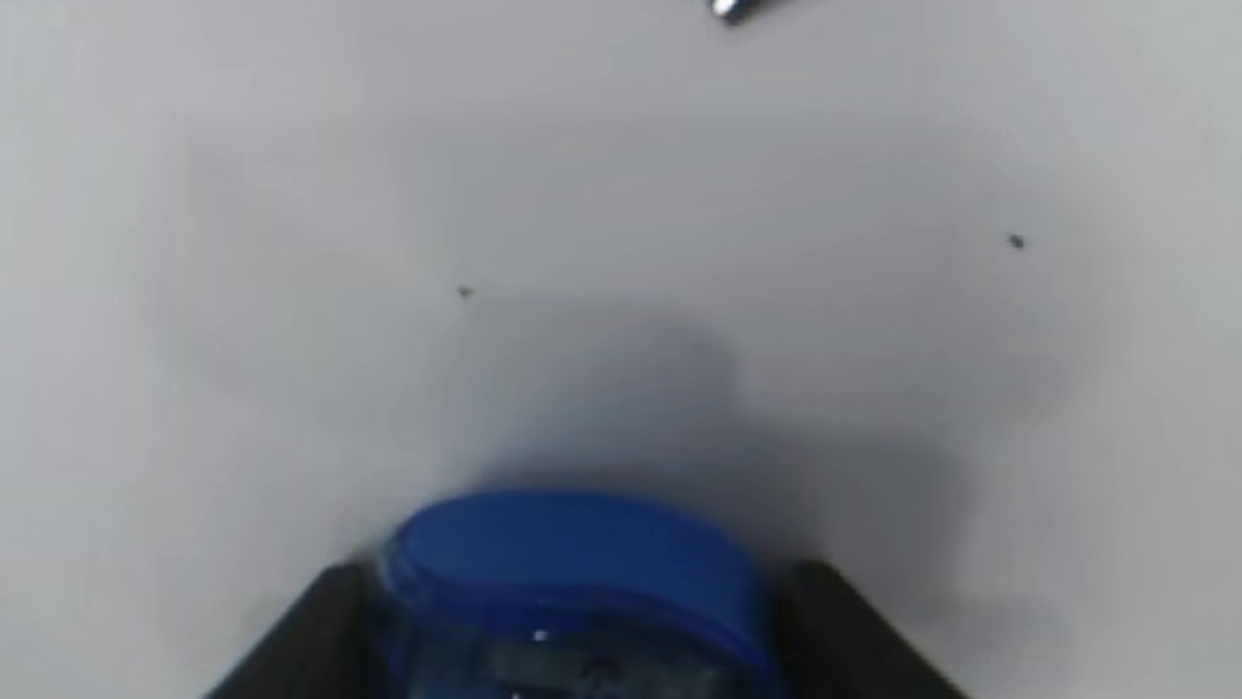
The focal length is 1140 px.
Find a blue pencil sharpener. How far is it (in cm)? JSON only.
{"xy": [583, 690], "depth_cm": 10.1}
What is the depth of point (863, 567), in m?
0.12
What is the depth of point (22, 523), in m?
0.12
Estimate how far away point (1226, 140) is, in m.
0.10
